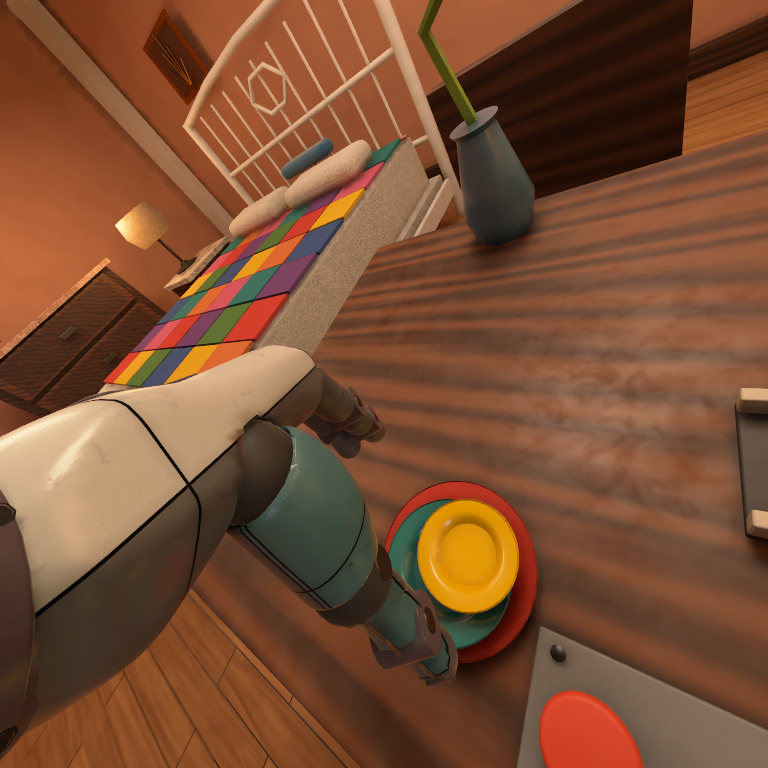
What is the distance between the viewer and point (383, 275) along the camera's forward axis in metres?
0.750

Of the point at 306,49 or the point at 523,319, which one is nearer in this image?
the point at 523,319

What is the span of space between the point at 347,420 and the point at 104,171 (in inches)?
202.84

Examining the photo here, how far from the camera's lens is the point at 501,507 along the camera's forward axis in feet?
1.027

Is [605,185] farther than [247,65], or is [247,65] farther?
[247,65]

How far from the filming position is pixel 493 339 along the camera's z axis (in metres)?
0.463

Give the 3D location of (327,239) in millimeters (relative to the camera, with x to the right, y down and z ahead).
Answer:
(-259, -662, 1511)

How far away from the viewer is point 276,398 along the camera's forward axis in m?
0.110

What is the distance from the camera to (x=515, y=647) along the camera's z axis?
26.0 centimetres

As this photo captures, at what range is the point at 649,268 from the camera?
0.401 meters

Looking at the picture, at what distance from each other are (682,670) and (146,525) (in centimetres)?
32.2

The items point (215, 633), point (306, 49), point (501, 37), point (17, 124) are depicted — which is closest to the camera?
point (215, 633)

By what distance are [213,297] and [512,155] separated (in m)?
1.906

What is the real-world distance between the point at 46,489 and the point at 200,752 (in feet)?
5.424

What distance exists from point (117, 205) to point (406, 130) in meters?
3.353

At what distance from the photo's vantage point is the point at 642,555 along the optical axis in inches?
9.99

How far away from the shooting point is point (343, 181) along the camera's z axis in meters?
1.856

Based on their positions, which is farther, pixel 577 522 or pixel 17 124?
pixel 17 124

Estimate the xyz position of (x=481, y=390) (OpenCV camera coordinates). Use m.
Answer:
(0.125, 0.008, 0.423)

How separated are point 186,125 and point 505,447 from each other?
3.471 m

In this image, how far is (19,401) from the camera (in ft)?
8.330

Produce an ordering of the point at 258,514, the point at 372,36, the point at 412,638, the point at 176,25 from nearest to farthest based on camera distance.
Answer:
the point at 258,514 → the point at 412,638 → the point at 372,36 → the point at 176,25

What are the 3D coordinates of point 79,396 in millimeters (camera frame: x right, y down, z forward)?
(-2570, 106, 2785)
